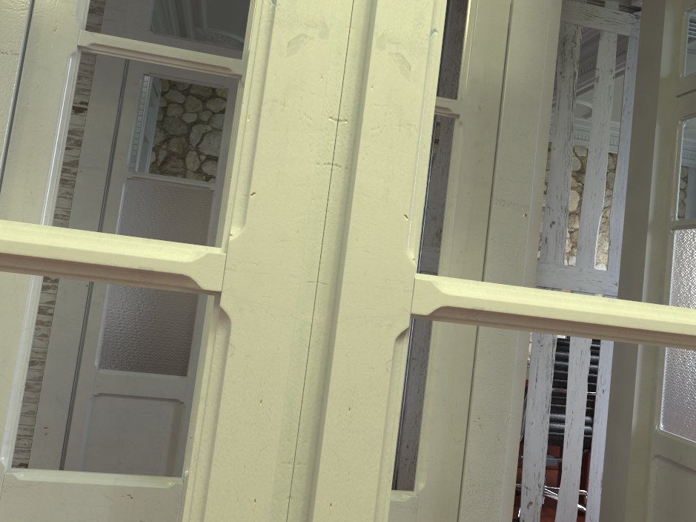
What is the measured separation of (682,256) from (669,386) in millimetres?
542

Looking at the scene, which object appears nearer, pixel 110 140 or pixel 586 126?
pixel 110 140

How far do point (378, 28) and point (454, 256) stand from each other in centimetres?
96

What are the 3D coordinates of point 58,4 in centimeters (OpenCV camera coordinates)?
(-60, -53, 133)

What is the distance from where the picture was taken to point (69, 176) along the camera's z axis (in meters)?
2.77

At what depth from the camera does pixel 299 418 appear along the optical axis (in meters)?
0.59

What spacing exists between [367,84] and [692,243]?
2.54 m

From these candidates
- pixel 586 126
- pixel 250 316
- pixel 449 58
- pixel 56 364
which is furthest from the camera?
pixel 586 126

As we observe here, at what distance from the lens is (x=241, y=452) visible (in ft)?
1.82

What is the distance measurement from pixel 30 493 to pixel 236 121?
85cm

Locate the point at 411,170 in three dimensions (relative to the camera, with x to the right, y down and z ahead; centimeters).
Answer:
(6, -8, 59)

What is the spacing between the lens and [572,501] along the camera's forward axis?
3.21m

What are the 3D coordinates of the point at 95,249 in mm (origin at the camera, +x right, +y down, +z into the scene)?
(-204, -10, 535)

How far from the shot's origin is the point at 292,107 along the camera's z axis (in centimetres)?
57

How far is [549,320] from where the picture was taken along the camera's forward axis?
2.02 ft

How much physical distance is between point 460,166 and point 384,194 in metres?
0.96

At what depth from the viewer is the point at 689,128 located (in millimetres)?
2770

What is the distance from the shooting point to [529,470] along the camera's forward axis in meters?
3.17

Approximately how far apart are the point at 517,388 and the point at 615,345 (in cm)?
167

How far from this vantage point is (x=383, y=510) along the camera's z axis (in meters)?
0.59

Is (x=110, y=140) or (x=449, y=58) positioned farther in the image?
(x=449, y=58)

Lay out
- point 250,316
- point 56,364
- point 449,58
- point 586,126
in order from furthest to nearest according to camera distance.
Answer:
1. point 586,126
2. point 449,58
3. point 56,364
4. point 250,316

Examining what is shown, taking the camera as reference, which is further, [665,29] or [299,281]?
[665,29]
